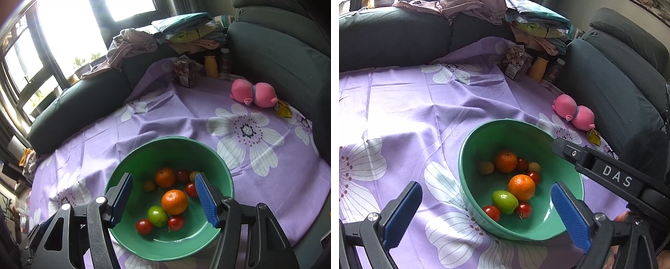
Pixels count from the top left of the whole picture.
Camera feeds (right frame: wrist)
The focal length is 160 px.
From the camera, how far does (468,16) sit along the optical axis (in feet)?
1.612

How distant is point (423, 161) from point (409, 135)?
0.059m

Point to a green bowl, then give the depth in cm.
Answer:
(477, 140), 24.9 cm

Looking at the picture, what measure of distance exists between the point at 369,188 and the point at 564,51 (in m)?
0.873

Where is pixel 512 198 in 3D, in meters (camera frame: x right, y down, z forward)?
(0.014, 0.096, 0.227)

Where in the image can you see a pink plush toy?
[572, 111]

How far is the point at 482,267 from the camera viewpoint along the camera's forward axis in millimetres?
144

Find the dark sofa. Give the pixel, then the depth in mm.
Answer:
(613, 93), 587 mm

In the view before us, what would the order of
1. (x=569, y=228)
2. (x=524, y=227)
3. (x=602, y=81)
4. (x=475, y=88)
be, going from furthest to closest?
(x=602, y=81), (x=475, y=88), (x=524, y=227), (x=569, y=228)

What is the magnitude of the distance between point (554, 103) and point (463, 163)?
0.500m

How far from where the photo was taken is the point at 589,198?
34.8cm

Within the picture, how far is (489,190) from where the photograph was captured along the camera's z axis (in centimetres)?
25.5

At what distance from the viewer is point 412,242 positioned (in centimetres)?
14.9

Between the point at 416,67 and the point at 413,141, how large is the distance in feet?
1.078

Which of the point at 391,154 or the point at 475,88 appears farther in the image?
the point at 475,88

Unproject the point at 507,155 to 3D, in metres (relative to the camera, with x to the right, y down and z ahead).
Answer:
(0.006, 0.038, 0.280)

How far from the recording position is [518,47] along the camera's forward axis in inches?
22.48

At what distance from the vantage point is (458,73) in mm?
465

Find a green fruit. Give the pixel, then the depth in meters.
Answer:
[504,202], 0.220 meters

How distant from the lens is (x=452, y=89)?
0.402 meters

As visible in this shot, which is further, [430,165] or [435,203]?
[430,165]
